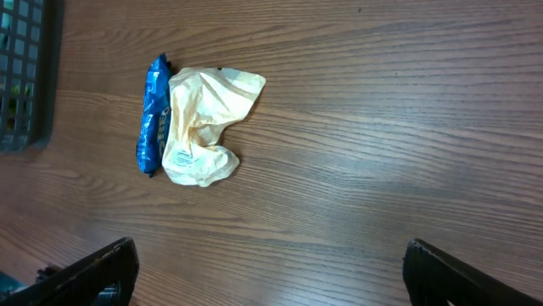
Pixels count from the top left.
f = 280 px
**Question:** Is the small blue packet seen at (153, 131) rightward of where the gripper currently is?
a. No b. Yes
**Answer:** a

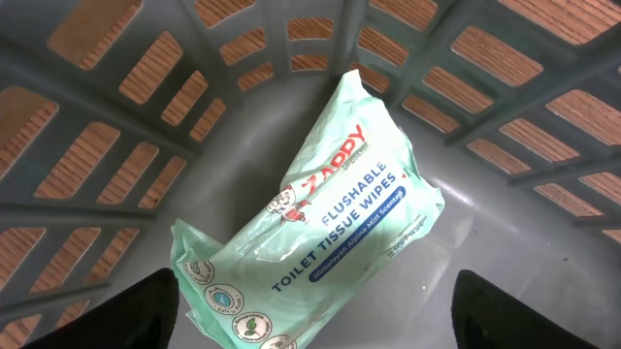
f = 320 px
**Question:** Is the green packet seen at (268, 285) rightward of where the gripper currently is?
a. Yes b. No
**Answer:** b

